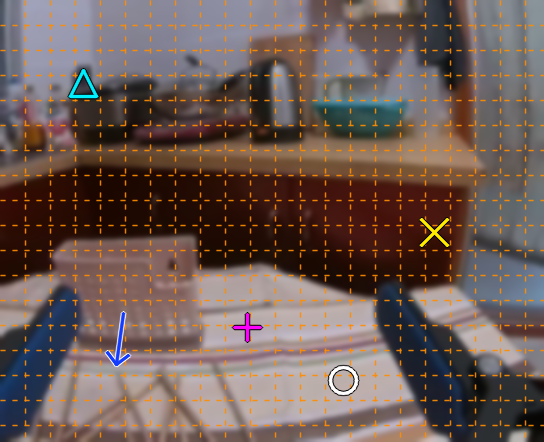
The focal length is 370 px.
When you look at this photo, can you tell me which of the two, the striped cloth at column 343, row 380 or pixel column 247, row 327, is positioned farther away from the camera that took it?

pixel column 247, row 327

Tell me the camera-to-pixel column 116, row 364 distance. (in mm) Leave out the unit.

424

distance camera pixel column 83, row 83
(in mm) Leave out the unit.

1282

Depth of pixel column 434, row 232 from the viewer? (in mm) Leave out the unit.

698

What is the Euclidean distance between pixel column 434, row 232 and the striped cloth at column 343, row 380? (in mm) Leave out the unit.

415

